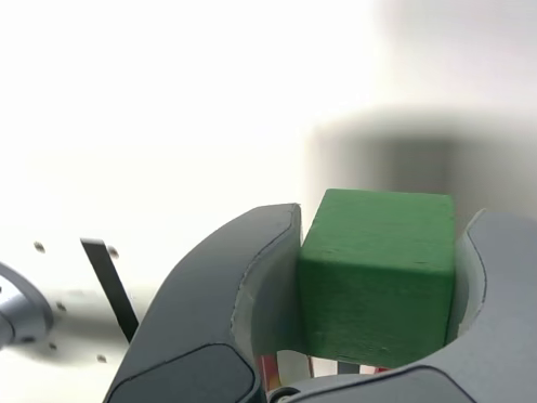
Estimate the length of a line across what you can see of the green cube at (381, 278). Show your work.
Physical size ≈ 3.7 cm
Endpoints: (297, 274), (453, 283)
Size in the image = √((453 - 297)² + (283 - 274)²) = 156 px
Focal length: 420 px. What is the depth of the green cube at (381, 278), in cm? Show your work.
Depth = focal length × physical size / size in the image = 420 × 3.7 / 156 = 10.0 cm
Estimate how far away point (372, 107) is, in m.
0.214
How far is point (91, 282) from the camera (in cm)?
34.0
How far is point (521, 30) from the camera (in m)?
0.181
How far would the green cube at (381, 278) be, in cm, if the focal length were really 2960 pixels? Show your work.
Depth = focal length × physical size / size in the image = 2960 × 3.7 / 156 = 70.2 cm
